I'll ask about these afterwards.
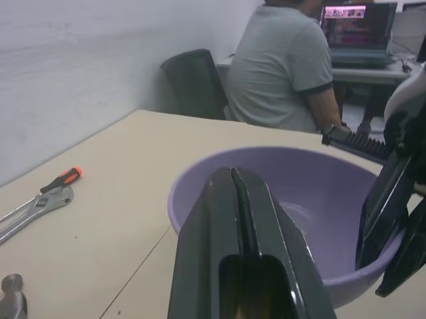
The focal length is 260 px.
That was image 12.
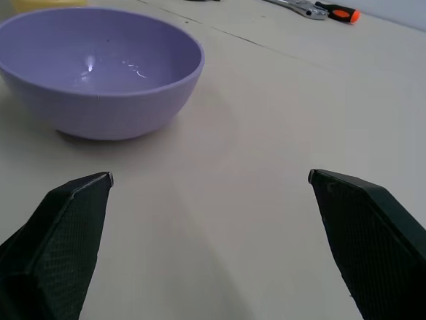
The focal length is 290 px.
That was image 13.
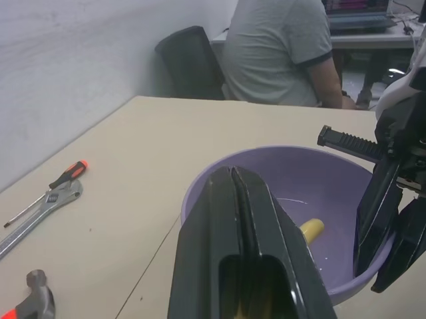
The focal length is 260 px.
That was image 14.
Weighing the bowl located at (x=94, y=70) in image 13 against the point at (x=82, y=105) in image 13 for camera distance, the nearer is the point at (x=82, y=105) in image 13.
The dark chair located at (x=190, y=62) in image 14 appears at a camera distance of 921 millimeters.
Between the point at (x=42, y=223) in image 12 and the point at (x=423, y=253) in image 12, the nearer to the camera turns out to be the point at (x=423, y=253) in image 12.
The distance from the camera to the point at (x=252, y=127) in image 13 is 234 millimeters.
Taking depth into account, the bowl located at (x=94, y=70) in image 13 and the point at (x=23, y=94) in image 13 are 88 millimeters apart.
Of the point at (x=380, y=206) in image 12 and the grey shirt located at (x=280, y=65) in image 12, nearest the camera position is the point at (x=380, y=206) in image 12.
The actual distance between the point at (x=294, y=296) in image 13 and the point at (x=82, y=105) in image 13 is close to 138 millimeters.
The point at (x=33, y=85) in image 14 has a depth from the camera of 526 millimeters.
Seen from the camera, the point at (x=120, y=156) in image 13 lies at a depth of 182 millimeters.
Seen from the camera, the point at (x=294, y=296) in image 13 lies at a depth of 132 millimeters.
